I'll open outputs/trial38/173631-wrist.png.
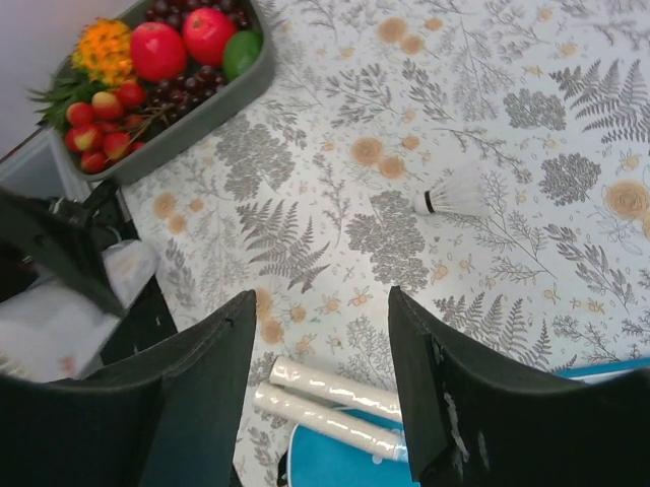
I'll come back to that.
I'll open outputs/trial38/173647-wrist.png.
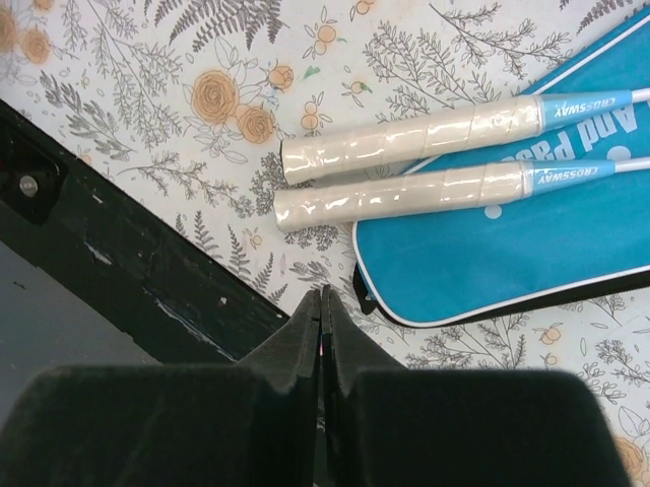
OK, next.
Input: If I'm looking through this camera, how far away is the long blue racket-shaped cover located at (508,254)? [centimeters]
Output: 25.5 cm
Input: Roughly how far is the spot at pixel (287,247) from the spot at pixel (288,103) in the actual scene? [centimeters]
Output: 10.9 cm
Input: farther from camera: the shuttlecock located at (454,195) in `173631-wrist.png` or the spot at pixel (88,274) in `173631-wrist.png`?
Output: the shuttlecock located at (454,195) in `173631-wrist.png`
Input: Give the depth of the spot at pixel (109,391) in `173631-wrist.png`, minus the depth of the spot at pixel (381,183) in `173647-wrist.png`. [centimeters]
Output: -20.8 cm
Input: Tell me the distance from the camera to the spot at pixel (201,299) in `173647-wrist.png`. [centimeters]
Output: 35.4 cm
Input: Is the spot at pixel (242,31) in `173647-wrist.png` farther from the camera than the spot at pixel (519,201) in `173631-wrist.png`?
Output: nope
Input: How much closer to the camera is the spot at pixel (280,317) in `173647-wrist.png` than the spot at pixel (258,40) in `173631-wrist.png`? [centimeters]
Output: 19.9 cm
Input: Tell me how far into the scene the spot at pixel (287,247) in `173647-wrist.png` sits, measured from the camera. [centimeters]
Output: 32.1 cm
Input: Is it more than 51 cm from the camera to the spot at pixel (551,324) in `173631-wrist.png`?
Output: nope
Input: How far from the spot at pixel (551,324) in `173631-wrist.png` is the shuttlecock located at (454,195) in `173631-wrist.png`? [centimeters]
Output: 16.8 cm
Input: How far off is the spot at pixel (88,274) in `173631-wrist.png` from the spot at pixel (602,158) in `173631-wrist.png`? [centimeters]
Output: 50.5 cm
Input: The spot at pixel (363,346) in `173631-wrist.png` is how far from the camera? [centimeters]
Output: 45.1 cm
